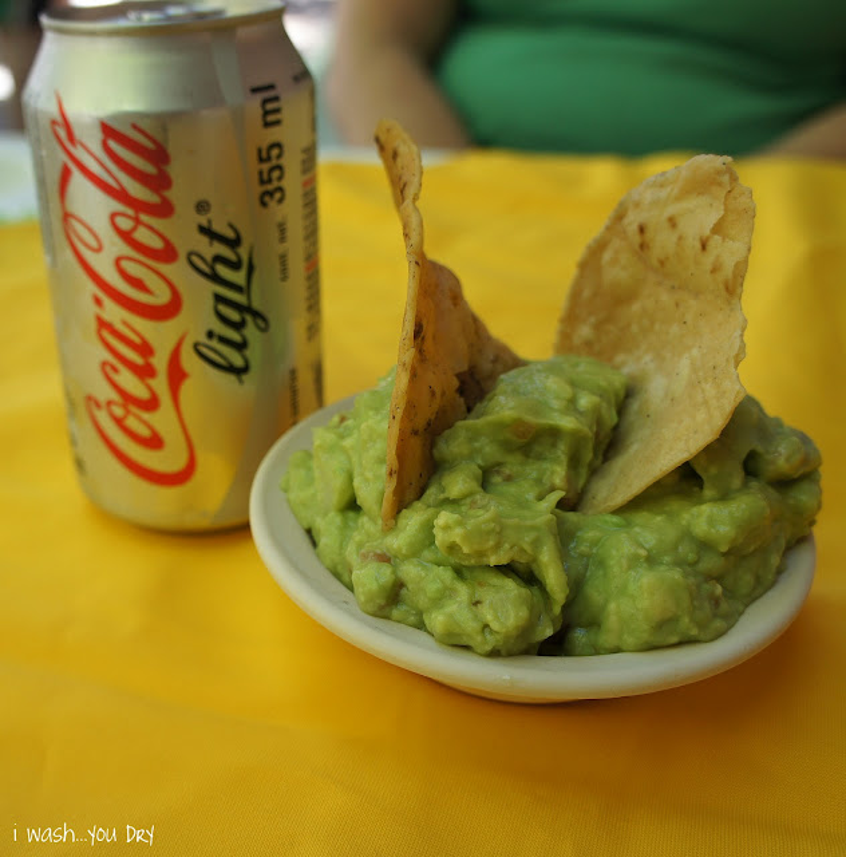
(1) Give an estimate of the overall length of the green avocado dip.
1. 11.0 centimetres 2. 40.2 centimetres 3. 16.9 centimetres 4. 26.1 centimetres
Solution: 1
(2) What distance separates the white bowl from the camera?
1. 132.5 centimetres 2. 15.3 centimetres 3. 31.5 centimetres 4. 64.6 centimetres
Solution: 3
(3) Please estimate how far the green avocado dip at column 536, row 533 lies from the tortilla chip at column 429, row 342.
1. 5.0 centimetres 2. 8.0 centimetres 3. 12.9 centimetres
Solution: 1
